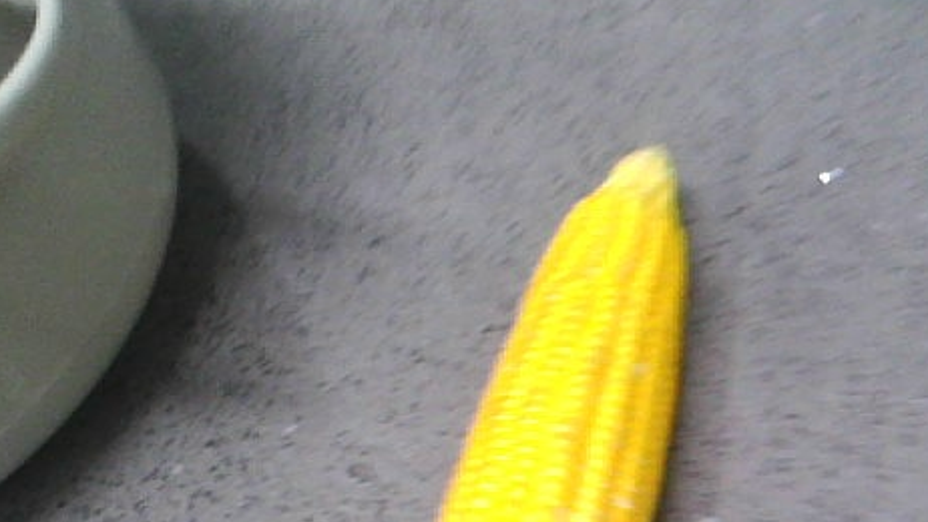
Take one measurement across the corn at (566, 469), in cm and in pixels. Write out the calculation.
Actual span ≈ 4.7 cm
Edges: (468, 437), (655, 499)
Span in the image = √((655 − 468)² + (499 − 437)²) = 197 px
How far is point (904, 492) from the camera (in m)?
0.265
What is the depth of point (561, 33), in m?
0.360
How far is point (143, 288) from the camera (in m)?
0.274
